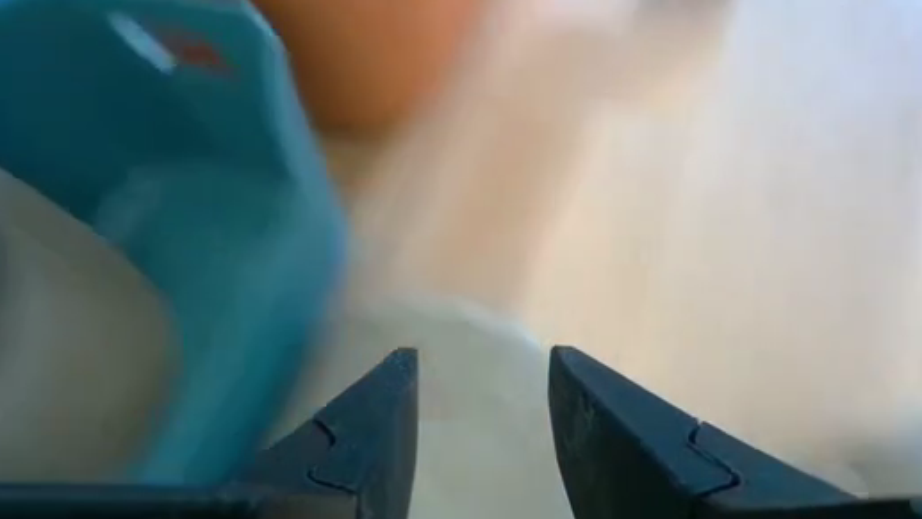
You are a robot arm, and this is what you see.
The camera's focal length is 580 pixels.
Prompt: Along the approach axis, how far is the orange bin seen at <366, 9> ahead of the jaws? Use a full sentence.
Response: Counting only the direction the gripper points, the orange bin seen at <366, 9> is ahead of the jaw tips by 16 cm.

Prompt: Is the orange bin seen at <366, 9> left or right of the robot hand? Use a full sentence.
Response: Aligning the TCP with the orange bin seen at <366, 9> requires a shift to the left.

